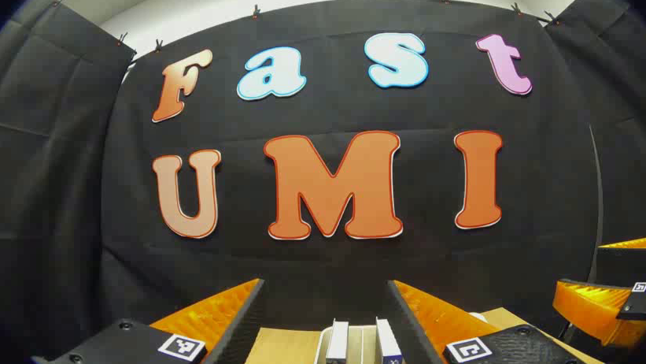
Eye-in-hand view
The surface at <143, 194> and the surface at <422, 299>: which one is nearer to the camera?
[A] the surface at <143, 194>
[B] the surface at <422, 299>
B
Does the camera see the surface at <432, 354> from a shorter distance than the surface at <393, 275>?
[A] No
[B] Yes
B
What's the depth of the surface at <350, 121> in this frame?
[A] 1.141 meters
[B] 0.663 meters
B
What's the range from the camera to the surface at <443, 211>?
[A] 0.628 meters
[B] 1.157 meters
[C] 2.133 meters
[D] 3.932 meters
A
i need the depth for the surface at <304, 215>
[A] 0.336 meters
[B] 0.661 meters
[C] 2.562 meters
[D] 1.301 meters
B
